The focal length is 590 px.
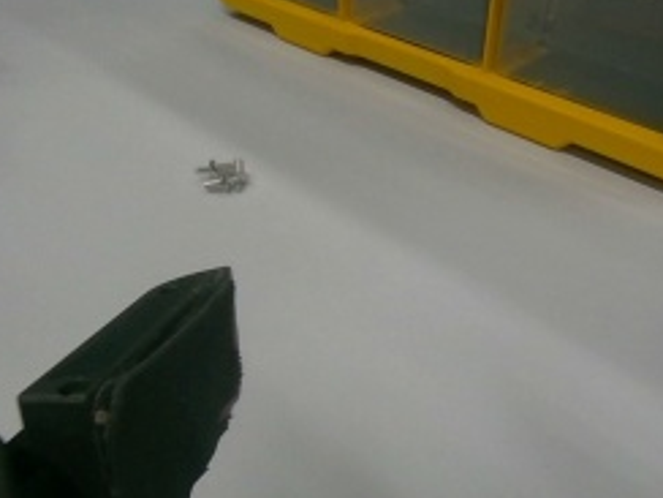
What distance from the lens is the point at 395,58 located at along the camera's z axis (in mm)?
387

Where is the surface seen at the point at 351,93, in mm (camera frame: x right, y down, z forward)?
(15, -99, 386)

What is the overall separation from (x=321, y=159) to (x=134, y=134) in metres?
0.108

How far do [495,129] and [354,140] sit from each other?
85 millimetres

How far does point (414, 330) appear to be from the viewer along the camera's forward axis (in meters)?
0.224

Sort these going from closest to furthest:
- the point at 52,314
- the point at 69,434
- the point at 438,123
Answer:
the point at 69,434 → the point at 52,314 → the point at 438,123

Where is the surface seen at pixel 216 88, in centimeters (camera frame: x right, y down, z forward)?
(-7.2, -10.2, 39.7)

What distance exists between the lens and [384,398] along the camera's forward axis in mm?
201

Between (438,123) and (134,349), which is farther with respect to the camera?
(438,123)

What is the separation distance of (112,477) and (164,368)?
0.014 meters

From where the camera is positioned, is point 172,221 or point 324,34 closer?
point 172,221

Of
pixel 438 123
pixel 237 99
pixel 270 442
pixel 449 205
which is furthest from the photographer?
pixel 237 99

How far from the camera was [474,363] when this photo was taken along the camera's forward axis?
0.688 feet

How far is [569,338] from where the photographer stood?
0.702 feet

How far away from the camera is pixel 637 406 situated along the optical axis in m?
0.188

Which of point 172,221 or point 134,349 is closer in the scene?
point 134,349

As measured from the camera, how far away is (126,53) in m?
0.445

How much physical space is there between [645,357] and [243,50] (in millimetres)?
351

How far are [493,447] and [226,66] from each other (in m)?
0.328

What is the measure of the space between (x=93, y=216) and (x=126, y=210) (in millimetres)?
14

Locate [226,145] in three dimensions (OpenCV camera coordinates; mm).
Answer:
(-56, -57, 340)

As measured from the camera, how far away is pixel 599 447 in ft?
0.585

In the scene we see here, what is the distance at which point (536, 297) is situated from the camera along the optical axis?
0.232 m
